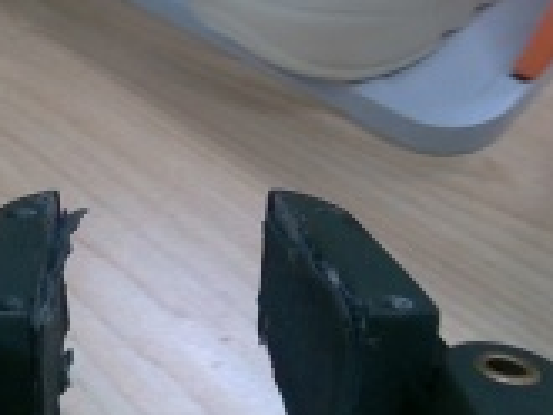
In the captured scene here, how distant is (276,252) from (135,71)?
0.18 metres

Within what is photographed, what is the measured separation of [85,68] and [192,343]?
0.12 meters

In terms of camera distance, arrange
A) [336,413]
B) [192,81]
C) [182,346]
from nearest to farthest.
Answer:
[336,413] → [182,346] → [192,81]

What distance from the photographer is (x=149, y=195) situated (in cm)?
23.1

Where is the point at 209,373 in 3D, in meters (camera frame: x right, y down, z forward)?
(-0.018, 0.045, 0.197)

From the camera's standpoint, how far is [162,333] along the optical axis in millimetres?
204

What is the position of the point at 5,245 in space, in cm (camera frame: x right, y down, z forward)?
(-3.3, 0.5, 8.4)

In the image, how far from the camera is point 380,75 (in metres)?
0.24

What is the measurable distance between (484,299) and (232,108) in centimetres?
9.9

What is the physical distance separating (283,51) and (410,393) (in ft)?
0.52

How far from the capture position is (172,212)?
22.7 centimetres

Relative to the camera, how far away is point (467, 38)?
249 mm

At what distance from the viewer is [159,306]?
8.21 inches

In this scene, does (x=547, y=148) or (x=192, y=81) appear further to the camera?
(x=192, y=81)

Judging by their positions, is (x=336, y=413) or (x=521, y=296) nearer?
(x=336, y=413)

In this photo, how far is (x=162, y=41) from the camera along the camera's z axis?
0.888ft

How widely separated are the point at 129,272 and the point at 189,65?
0.285 feet

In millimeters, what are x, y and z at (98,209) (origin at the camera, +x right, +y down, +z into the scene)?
(-57, 1, 228)

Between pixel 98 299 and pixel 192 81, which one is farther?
pixel 192 81

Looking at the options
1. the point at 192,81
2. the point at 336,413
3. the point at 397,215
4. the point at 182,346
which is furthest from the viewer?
the point at 192,81

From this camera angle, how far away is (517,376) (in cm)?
7.7

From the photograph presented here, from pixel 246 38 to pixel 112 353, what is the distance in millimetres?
103

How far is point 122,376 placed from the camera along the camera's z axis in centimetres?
19.6
